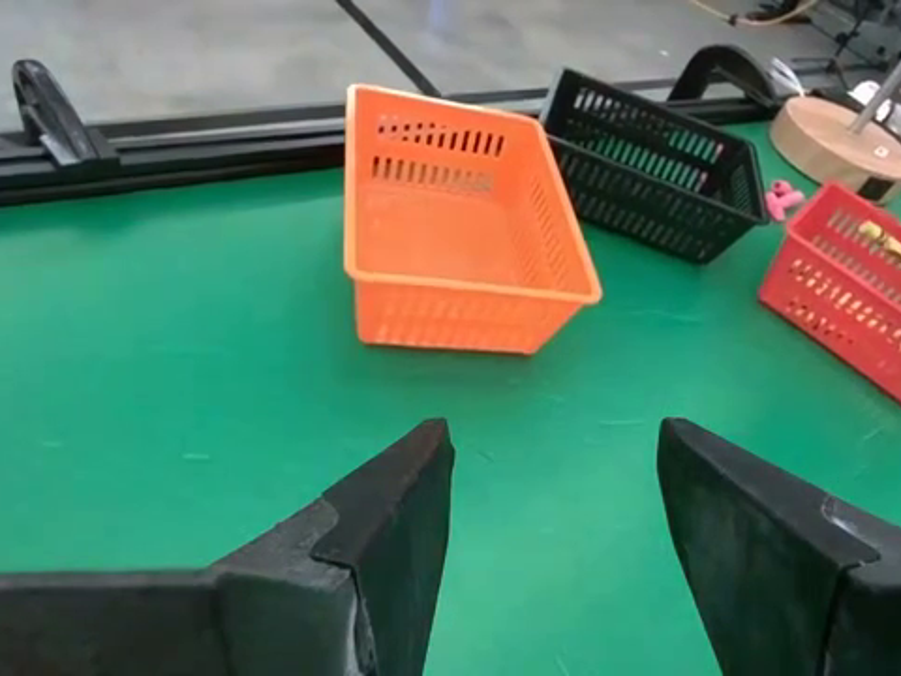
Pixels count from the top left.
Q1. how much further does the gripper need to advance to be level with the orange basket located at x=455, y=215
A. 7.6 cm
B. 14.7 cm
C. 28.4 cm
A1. C

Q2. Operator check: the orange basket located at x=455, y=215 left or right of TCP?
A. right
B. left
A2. B

